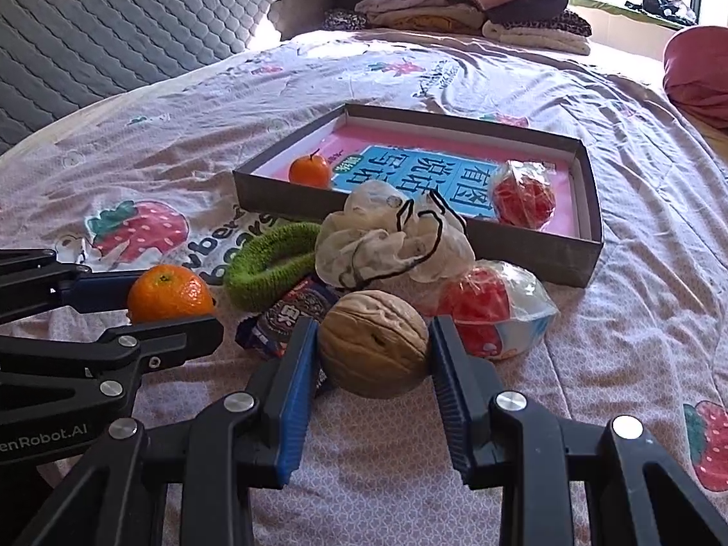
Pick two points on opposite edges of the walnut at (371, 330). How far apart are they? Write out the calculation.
Physical span ≈ 3.2 cm
Edge pixels: (366, 291), (382, 399)
Span in pixels = √((382 - 366)² + (399 - 291)²) = 109 px
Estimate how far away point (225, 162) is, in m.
0.420
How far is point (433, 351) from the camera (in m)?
0.106
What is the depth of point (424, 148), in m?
0.440
